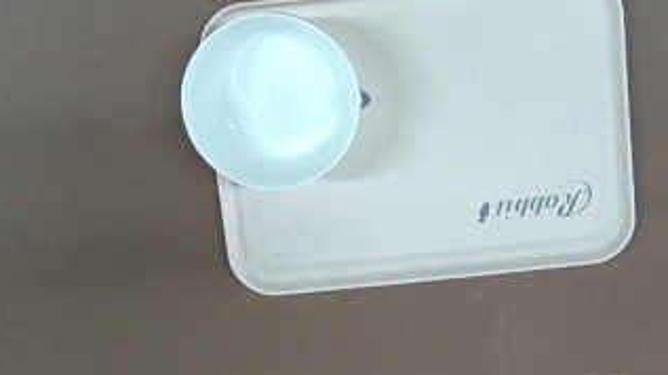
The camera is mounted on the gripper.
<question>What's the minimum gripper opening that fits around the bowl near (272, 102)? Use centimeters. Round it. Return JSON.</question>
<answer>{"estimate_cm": 12}</answer>
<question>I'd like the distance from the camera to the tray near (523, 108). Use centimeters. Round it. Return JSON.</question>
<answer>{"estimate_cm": 61}</answer>
